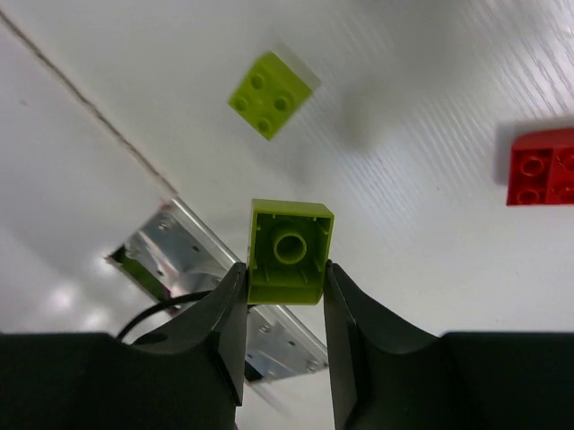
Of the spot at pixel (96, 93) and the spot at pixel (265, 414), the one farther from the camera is the spot at pixel (265, 414).
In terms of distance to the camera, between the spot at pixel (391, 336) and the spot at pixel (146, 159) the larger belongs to the spot at pixel (146, 159).
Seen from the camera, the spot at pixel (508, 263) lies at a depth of 211 mm.
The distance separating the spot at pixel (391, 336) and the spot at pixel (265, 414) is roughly 410 mm.
